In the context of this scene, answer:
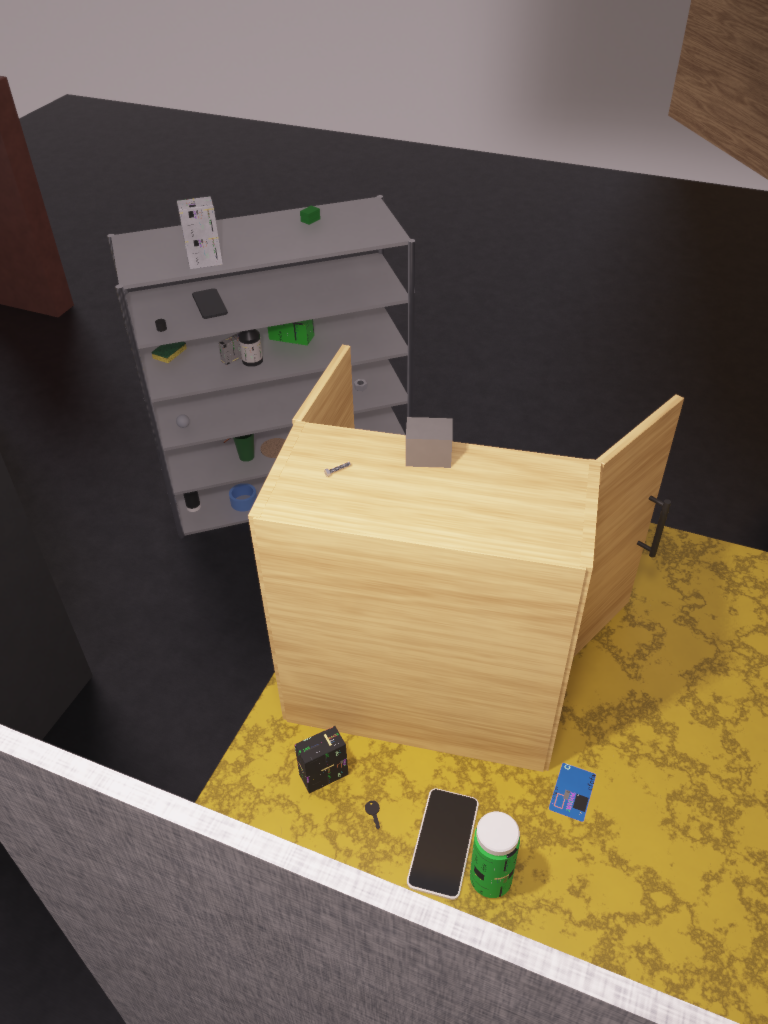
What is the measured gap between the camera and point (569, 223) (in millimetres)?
4647

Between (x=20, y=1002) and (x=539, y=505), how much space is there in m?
1.680

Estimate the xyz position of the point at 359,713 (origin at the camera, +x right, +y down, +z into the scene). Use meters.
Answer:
(-0.039, 0.318, 1.370)

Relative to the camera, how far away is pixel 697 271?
4.244 meters

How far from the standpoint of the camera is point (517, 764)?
53.76 inches

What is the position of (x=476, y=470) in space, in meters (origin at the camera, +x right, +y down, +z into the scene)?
(0.126, -0.056, 1.177)

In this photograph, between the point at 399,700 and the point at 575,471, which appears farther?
the point at 399,700

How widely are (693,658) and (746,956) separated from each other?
49.5 cm

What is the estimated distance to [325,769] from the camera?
4.331ft

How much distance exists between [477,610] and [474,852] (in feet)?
1.089

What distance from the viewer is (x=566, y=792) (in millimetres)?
1336

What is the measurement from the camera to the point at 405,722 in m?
1.357

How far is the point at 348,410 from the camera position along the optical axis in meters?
1.470

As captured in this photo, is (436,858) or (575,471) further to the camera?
(436,858)

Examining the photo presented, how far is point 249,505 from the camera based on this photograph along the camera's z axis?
119.14 inches

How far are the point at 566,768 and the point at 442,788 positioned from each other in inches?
7.85

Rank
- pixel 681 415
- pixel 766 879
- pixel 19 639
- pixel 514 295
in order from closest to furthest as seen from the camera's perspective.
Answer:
pixel 766 879 → pixel 19 639 → pixel 681 415 → pixel 514 295
